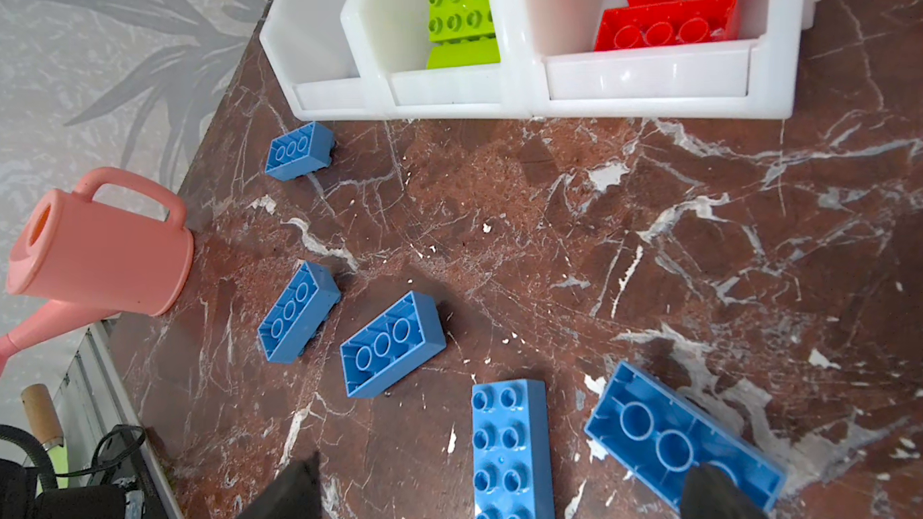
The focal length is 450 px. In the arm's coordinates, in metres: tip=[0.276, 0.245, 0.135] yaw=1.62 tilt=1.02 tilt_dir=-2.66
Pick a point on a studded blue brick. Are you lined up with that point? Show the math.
Studded blue brick: pixel (303, 148)
Spot straight below the gripper: (642, 462)
Error right in the image ~ -0.254 m
Error up in the image ~ 0.220 m
Image right, in the arm's axes = (cos(yaw), sin(yaw)) = (cos(1.62), sin(1.62)) = (-0.049, 0.999)
Image up, in the arm's axes = (-sin(yaw), cos(yaw)) = (-0.999, -0.049)
Move = error right * image right + error up * image up = -0.254 * (-0.049, 0.999) + 0.220 * (-0.999, -0.049) = (-0.207, -0.265) m
Target = tip + move = (0.276, 0.245) + (-0.207, -0.265) = (0.069, -0.020) m
Distance to move = sqrt((-0.207)**2 + (-0.265)**2) = 0.336 m
Lined up (within 0.02 m)? 0.336 >= 0.02, so no
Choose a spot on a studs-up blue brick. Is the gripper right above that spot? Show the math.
Studs-up blue brick: pixel (508, 406)
Spot straight below the gripper: (642, 462)
Error right in the image ~ -0.060 m
Error up in the image ~ 0.021 m
Image right, in the arm's axes = (cos(yaw), sin(yaw)) = (cos(1.62), sin(1.62)) = (-0.049, 0.999)
Image up, in the arm's axes = (-sin(yaw), cos(yaw)) = (-0.999, -0.049)
Move = error right * image right + error up * image up = -0.060 * (-0.049, 0.999) + 0.021 * (-0.999, -0.049) = (-0.018, -0.061) m
Target = tip + move = (0.276, 0.245) + (-0.018, -0.061) = (0.258, 0.184) m
Distance to move = sqrt((-0.018)**2 + (-0.061)**2) = 0.064 m
Lined up (within 0.02 m)? 0.064 >= 0.02, so no
